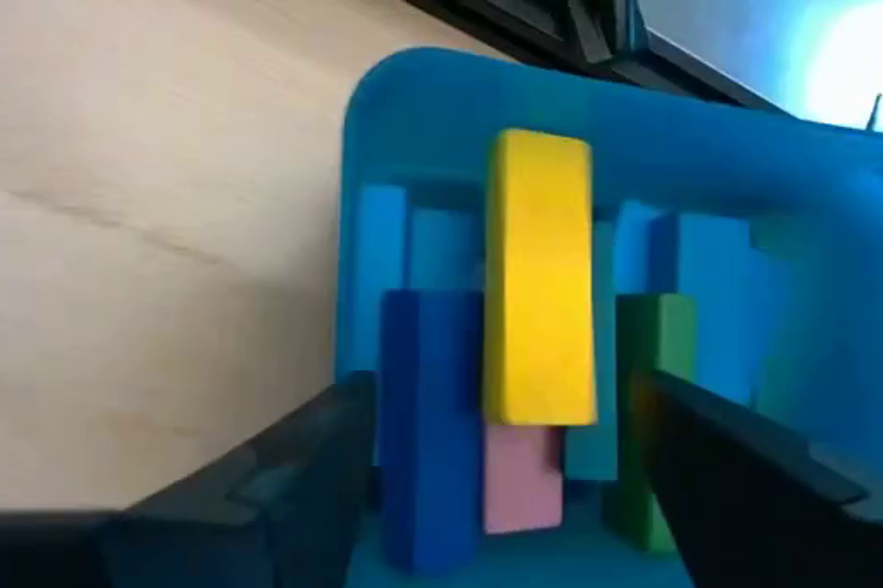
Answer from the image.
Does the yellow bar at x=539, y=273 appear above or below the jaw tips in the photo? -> Above
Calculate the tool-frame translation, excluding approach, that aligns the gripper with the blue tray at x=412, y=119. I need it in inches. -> 0.7 inches to the left / 2.0 inches up
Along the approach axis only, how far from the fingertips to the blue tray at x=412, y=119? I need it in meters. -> Around 0.035 meters
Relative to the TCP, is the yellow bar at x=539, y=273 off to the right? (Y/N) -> Y
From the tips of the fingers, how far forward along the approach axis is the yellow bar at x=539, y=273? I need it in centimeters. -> Around 3.3 centimeters
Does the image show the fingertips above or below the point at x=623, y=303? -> Below
